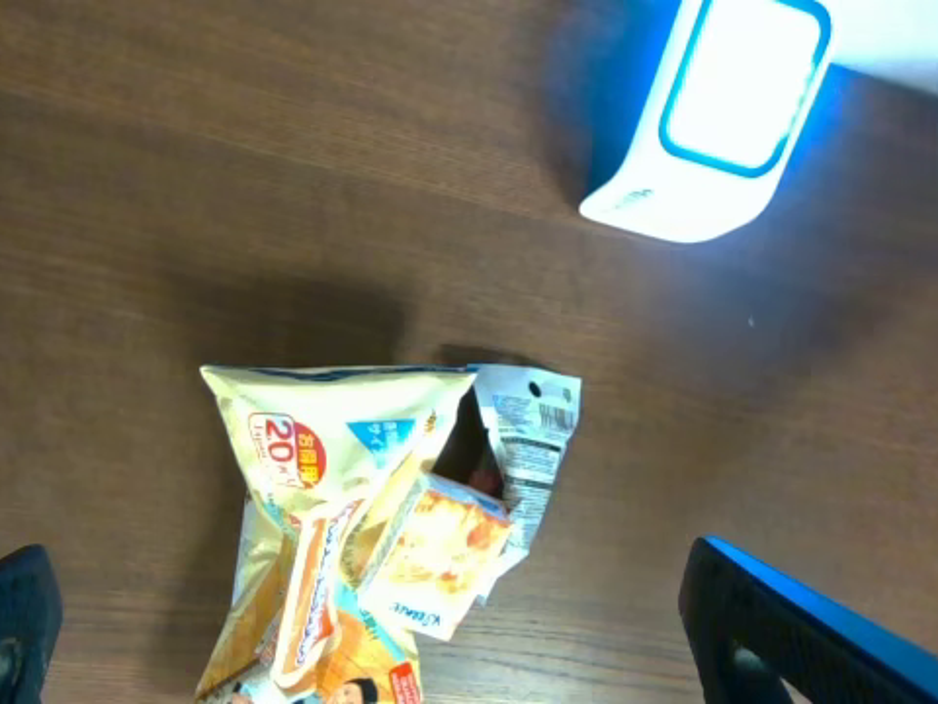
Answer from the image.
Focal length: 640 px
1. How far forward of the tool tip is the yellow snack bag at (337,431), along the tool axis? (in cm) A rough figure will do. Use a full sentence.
Ignoring sideways offset, the yellow snack bag at (337,431) is ahead of the fingertips along the gripper's pointing direction by 17 centimeters.
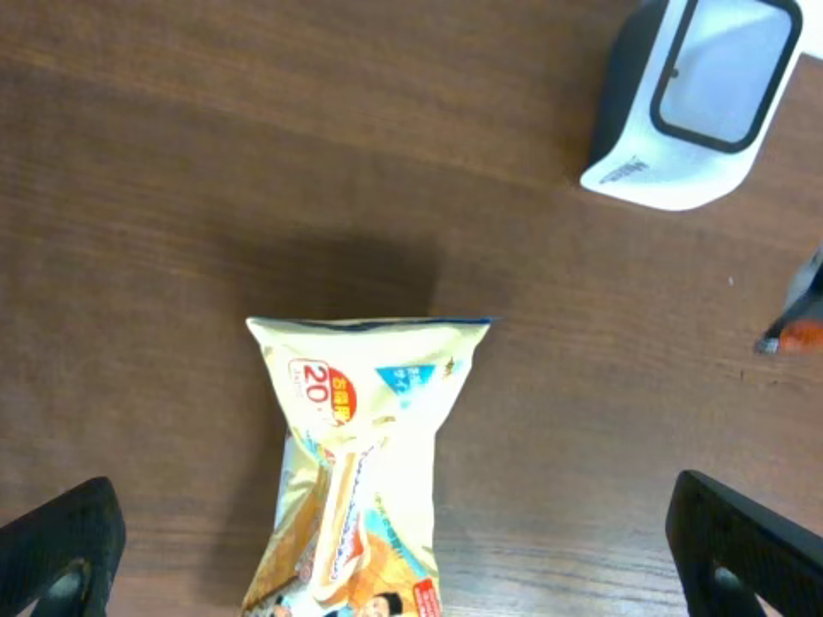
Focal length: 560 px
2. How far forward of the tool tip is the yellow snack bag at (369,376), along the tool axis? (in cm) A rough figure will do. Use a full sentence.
Ignoring sideways offset, the yellow snack bag at (369,376) is ahead of the fingertips along the gripper's pointing direction by 17 centimeters.
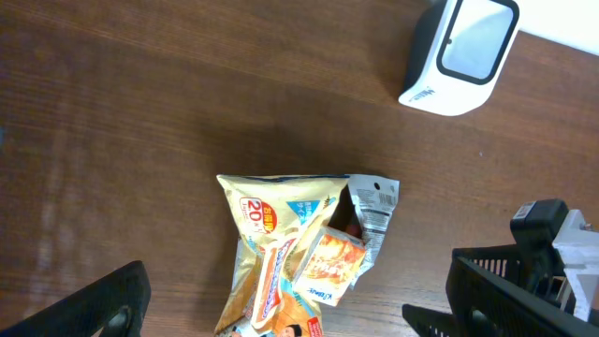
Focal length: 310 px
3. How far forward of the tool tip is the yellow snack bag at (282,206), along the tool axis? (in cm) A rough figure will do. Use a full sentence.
Ignoring sideways offset, the yellow snack bag at (282,206) is ahead of the fingertips along the gripper's pointing direction by 17 centimeters.
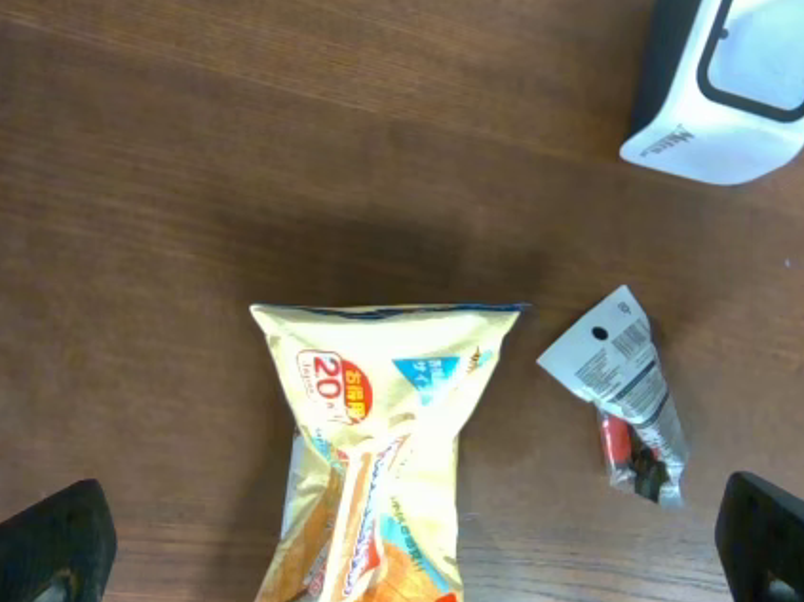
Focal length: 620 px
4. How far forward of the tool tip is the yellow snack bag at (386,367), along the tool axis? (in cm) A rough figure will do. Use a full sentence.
Ignoring sideways offset, the yellow snack bag at (386,367) is ahead of the fingertips along the gripper's pointing direction by 17 centimeters.
